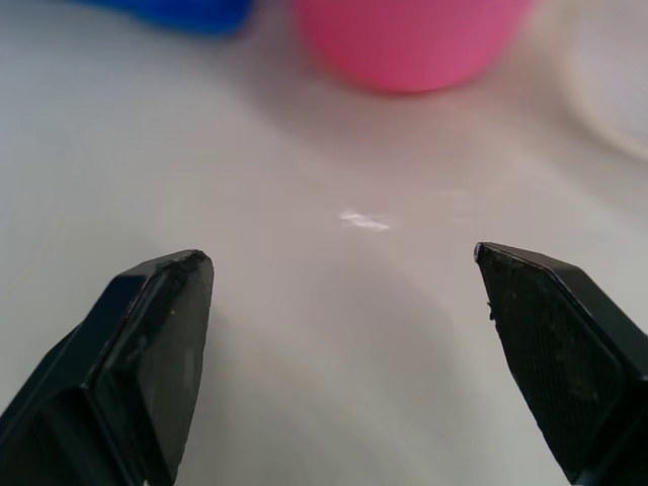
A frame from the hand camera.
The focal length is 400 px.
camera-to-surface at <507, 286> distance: 9 cm
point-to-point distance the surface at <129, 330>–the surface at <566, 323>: 7 cm
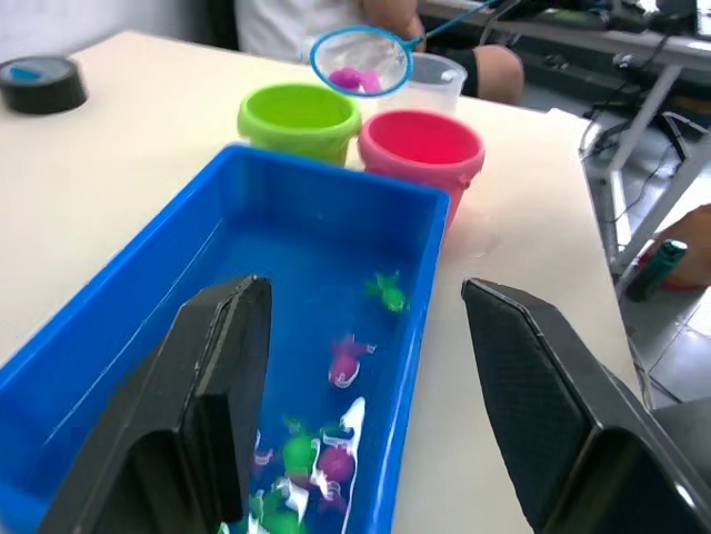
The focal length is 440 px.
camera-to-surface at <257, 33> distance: 98 cm
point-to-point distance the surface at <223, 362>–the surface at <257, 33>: 108 cm
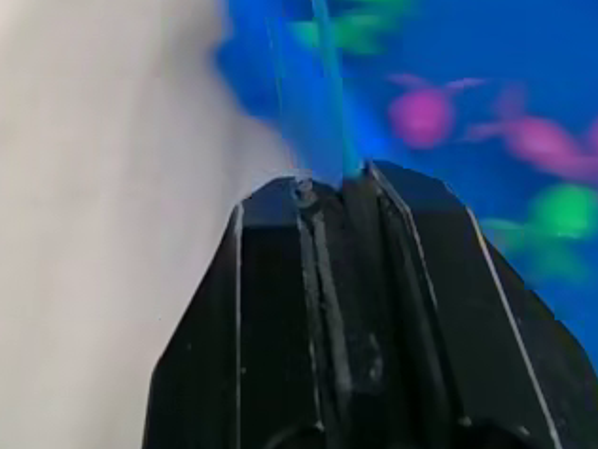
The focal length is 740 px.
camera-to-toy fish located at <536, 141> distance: 26 cm
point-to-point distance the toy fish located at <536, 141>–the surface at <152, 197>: 14 cm
